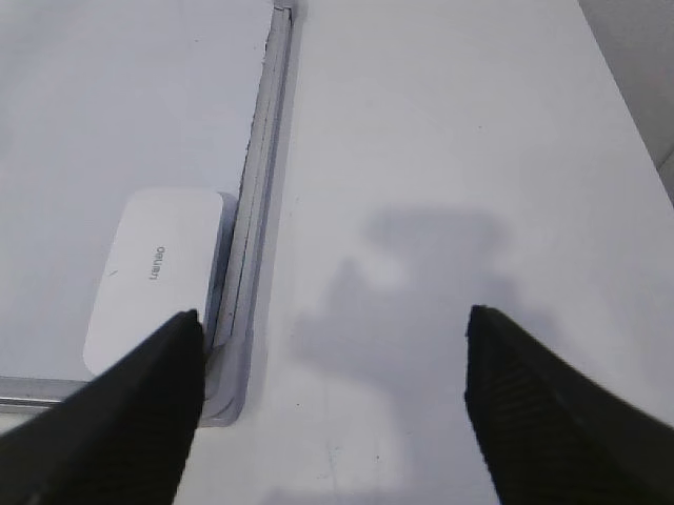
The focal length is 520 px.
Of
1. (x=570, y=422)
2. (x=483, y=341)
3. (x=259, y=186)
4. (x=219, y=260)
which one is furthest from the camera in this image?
(x=259, y=186)

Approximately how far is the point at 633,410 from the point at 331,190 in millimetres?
344

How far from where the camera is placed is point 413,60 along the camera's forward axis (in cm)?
51.9

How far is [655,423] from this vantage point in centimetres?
7.5

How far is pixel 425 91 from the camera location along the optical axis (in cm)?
49.3

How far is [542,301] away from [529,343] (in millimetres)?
292

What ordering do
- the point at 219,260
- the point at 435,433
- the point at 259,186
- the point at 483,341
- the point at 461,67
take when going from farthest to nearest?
the point at 461,67, the point at 259,186, the point at 219,260, the point at 435,433, the point at 483,341

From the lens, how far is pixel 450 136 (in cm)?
46.0

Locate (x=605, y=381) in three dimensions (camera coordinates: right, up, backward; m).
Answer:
(0.172, -0.096, -0.338)

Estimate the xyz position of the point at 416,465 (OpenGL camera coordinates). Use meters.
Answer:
(0.044, -0.134, -0.299)

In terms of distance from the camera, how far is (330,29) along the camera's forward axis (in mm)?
538

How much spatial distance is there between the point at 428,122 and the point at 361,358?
0.235 m

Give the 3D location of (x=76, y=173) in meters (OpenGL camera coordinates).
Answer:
(-0.199, 0.046, -0.394)

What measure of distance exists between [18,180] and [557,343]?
40.3 cm

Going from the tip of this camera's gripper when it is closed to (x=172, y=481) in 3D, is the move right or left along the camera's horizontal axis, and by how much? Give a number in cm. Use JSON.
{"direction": "left", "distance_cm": 3.1}

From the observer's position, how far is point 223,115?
0.444 metres

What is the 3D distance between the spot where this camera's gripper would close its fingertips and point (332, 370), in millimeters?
216

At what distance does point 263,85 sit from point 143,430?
1.376 feet

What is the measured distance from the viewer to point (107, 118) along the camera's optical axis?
1.415 ft

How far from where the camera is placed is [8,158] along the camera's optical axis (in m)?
0.397

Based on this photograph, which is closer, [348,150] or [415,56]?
[348,150]

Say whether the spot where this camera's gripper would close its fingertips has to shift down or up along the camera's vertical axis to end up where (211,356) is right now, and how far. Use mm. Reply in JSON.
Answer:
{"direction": "down", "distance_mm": 48}

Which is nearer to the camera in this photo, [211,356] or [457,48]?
[211,356]

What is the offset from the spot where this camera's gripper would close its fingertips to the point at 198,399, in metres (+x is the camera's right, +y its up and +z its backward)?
(-0.030, -0.011, 0.007)

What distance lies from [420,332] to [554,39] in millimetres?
391

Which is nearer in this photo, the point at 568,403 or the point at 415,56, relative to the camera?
the point at 568,403

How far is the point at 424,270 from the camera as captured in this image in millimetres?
376
